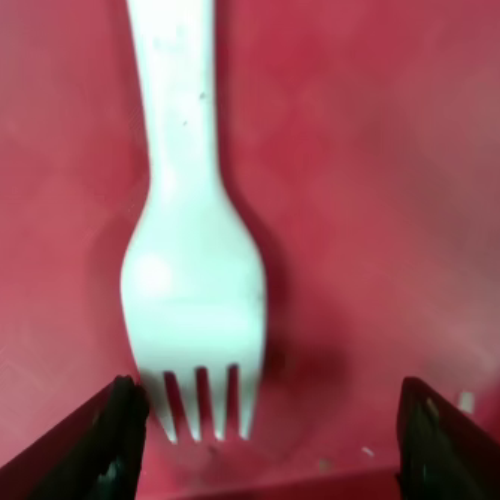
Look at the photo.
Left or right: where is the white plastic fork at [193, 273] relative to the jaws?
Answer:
left
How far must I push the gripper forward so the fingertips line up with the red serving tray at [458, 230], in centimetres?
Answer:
2.1 centimetres
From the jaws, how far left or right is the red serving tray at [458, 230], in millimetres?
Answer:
right: 40 millimetres
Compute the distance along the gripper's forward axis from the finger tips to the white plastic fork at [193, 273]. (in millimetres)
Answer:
7 millimetres
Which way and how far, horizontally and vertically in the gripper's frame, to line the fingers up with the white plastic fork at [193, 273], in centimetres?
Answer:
left: 1.4 centimetres / up: 2.6 centimetres
